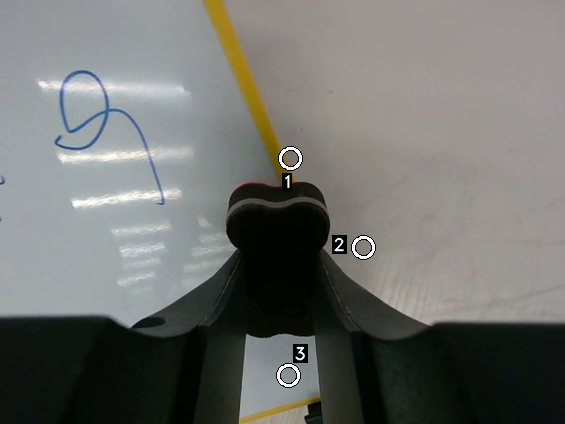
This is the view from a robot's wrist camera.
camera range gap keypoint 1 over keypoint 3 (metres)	0.045
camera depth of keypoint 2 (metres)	0.260
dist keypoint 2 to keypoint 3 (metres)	0.105
